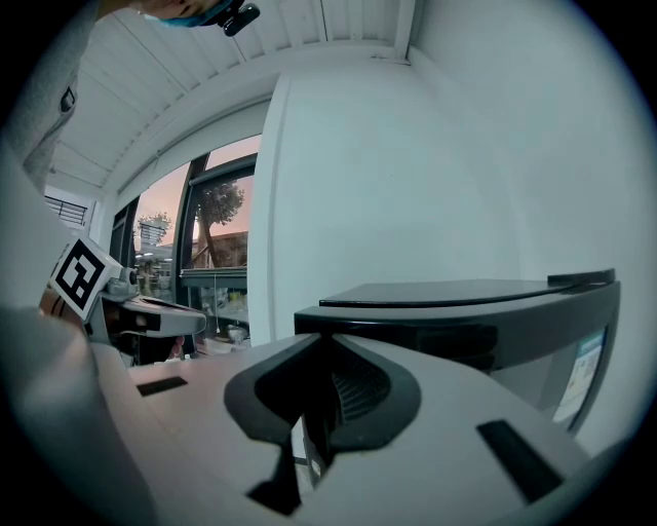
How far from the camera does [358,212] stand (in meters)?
0.54

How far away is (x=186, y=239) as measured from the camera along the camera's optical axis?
96.0 centimetres

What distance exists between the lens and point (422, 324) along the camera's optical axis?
0.10 m

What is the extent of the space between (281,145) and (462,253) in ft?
2.97

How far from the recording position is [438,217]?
49.8 centimetres

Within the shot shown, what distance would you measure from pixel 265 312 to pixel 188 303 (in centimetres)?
100.4

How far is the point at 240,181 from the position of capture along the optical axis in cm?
96.4

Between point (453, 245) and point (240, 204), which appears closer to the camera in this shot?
point (453, 245)

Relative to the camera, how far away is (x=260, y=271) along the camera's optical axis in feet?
1.84

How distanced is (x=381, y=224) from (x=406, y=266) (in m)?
0.17

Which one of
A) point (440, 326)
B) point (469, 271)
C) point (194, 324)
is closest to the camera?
point (440, 326)

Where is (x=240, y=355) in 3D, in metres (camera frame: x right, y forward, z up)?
(-0.048, 0.070, -0.053)

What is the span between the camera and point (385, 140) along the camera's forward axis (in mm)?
557

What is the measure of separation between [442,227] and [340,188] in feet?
1.36

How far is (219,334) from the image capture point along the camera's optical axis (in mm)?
942

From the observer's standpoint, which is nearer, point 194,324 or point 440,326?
point 440,326

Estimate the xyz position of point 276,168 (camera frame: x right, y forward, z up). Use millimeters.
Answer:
(-233, 614, 401)
